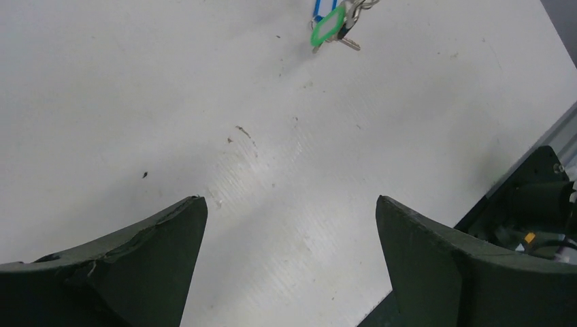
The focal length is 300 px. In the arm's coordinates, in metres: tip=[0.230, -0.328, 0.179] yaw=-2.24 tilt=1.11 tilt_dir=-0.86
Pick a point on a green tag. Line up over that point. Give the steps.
Green tag: pixel (327, 27)
Spot straight below the gripper: (239, 214)
Error right in the image ≈ 0.072 m
Error up in the image ≈ 0.182 m
Image right, in the arm's axes = (cos(yaw), sin(yaw)) = (cos(-2.24), sin(-2.24)) = (-0.620, -0.784)
Image up, in the arm's axes = (-sin(yaw), cos(yaw)) = (0.784, -0.620)
Move = error right × image right + error up × image up = 0.072 × (-0.620, -0.784) + 0.182 × (0.784, -0.620) = (0.098, -0.169) m
New position = tip + move = (0.230, -0.328) + (0.098, -0.169) = (0.328, -0.497) m
Distance to move = √(0.098² + (-0.169)²) = 0.195 m
Lined up before moving (within 0.02 m)? 0.195 ≥ 0.02, so no
